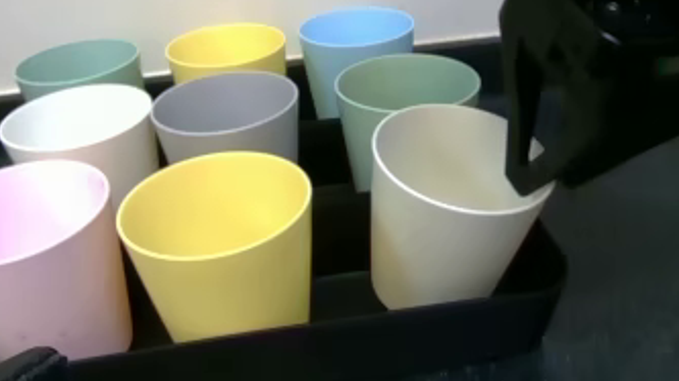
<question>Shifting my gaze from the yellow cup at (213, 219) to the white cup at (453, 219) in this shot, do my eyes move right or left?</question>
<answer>right</answer>
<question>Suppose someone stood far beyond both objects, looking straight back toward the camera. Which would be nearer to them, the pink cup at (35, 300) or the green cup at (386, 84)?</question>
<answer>the green cup</answer>
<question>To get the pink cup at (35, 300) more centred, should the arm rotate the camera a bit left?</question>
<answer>yes</answer>
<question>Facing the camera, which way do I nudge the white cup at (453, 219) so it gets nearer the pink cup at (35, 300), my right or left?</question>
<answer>right</answer>
